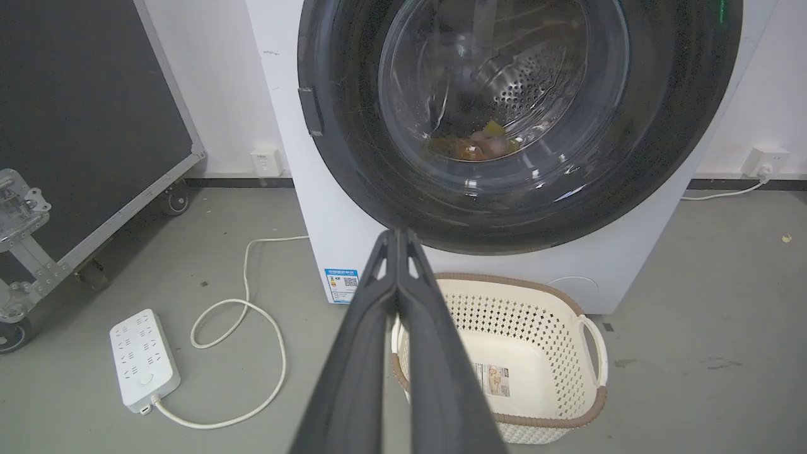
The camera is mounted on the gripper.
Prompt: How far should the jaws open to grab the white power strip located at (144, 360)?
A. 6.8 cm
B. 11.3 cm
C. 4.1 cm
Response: B. 11.3 cm

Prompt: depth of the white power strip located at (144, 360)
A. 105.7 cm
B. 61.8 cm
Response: B. 61.8 cm

